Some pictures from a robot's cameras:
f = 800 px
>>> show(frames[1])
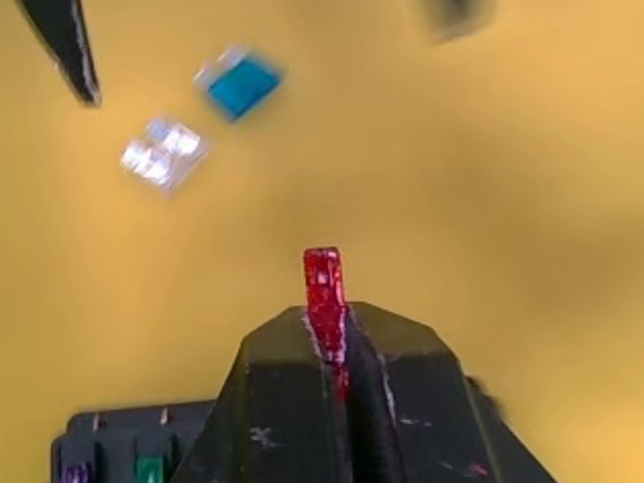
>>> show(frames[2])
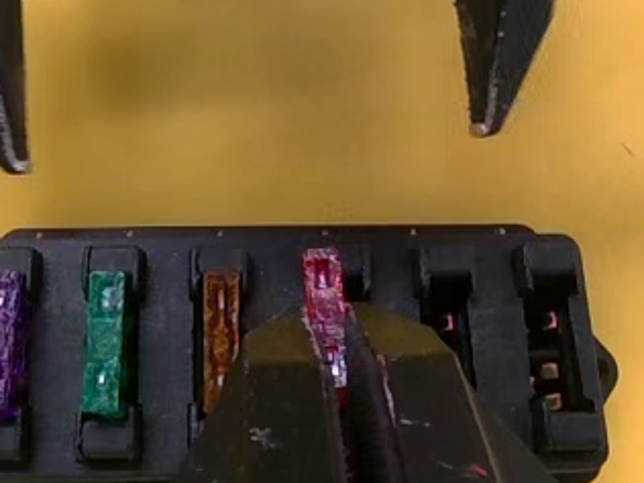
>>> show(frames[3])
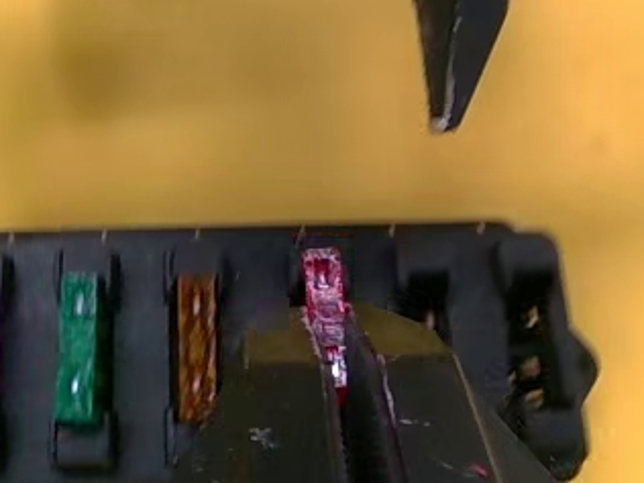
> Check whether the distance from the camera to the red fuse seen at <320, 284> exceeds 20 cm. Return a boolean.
False
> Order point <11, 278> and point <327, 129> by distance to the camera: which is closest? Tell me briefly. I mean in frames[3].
The closer one is point <11, 278>.
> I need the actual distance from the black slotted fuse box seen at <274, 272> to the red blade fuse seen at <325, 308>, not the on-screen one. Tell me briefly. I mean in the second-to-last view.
~1.8 cm
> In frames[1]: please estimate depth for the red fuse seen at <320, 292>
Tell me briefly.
9.1 cm, roughly.
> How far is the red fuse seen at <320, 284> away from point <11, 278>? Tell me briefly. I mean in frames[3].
About 4.5 cm, straight-line.
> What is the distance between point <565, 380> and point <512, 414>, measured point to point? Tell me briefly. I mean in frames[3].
It comes to 0.9 cm.
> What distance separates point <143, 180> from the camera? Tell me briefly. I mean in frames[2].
That's 14.6 cm.
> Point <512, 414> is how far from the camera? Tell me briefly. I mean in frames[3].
About 11.8 cm from the camera.
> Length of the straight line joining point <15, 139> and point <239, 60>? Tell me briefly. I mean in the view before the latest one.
The distance is about 5.5 cm.
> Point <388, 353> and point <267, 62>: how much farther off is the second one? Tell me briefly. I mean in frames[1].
The gap is 14.4 cm.
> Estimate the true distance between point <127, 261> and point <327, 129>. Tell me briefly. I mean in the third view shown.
My estimate is 5.3 cm.
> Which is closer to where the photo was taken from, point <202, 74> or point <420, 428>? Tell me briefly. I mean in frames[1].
That would be point <420, 428>.
